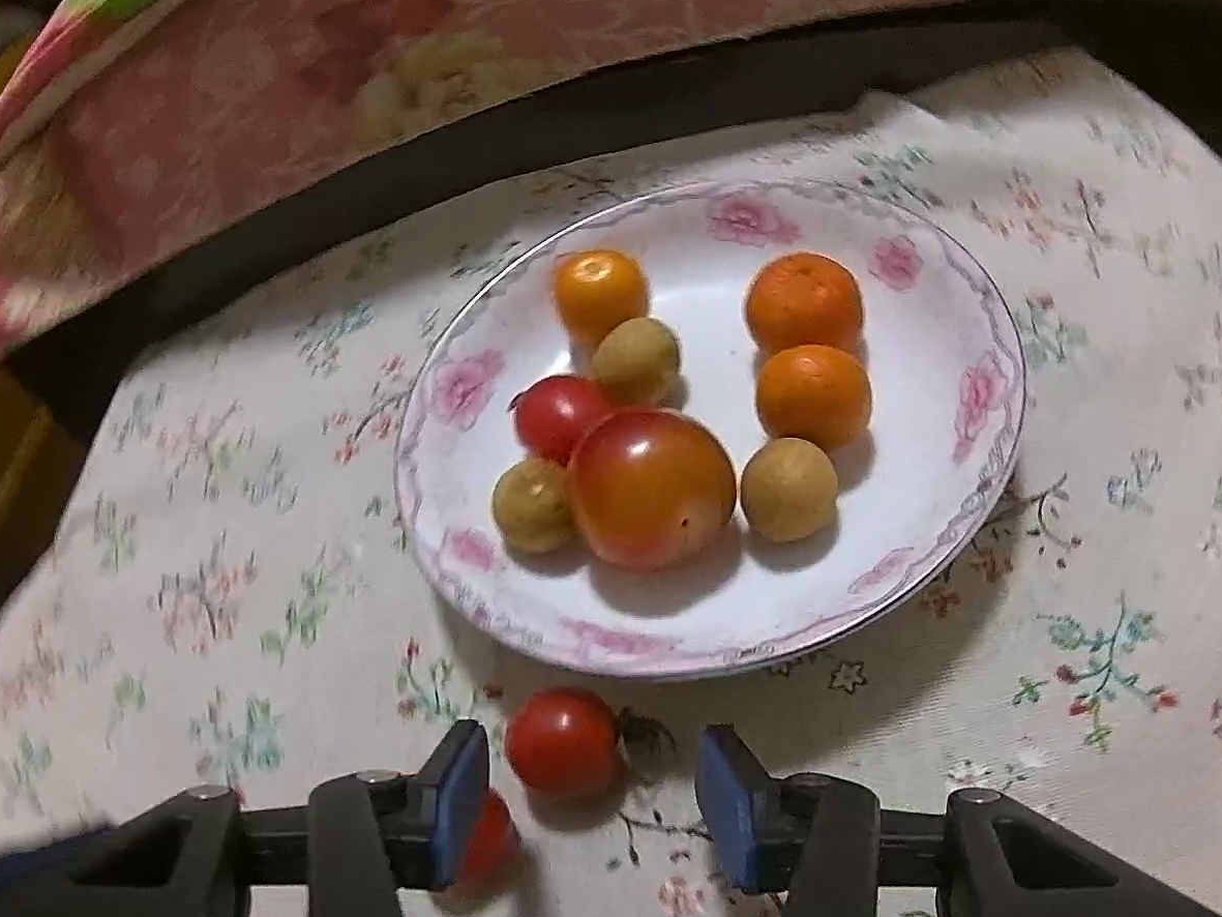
1. When resizing the outline of the plate at 930,472 to match the bigger orange-red tomato at 654,481, would a scale factor below 1 be an error?
no
2. Would a sleeve tailored to the bigger orange-red tomato at 654,481 be too loose on the plate at 930,472?
no
3. Pulling the plate at 930,472 toward the side edge of the photo it's farthest from: left or right?
left
